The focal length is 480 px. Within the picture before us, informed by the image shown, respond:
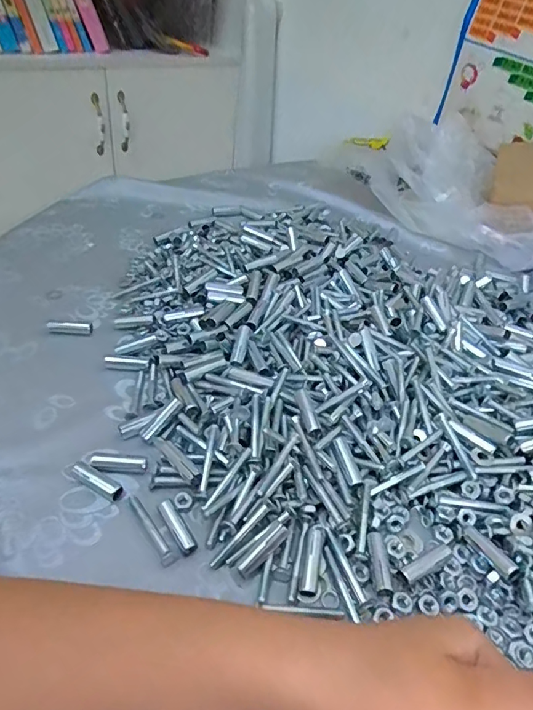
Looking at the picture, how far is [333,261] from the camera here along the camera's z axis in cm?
55.9

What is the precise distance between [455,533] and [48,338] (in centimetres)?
38.2

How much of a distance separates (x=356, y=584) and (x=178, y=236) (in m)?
0.44

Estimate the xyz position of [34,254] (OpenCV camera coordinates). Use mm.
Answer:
(-261, -113, 539)

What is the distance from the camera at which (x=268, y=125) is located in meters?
1.43

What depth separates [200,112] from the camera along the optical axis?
52.85 inches

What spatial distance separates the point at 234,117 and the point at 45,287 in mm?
1102

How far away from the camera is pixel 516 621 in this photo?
0.30 m

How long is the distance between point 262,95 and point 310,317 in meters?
1.13

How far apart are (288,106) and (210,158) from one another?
0.900ft

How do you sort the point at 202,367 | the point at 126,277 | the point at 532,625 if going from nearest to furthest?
1. the point at 532,625
2. the point at 202,367
3. the point at 126,277

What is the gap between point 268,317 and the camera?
0.47 metres

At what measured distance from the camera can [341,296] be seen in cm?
50.3

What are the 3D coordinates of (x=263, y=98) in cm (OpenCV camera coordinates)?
(-1.0, -73.2, 136.7)

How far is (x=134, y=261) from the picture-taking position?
55.6cm

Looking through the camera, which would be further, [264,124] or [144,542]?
[264,124]

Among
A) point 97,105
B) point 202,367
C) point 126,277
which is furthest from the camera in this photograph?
point 97,105

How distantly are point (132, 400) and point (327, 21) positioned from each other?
49.72 inches

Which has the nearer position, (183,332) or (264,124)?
(183,332)

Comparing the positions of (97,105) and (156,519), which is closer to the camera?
(156,519)

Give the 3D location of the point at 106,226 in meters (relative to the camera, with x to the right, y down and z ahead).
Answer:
(-0.205, -0.164, 0.613)

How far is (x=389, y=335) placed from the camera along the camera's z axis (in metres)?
0.44

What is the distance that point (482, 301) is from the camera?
0.53 m
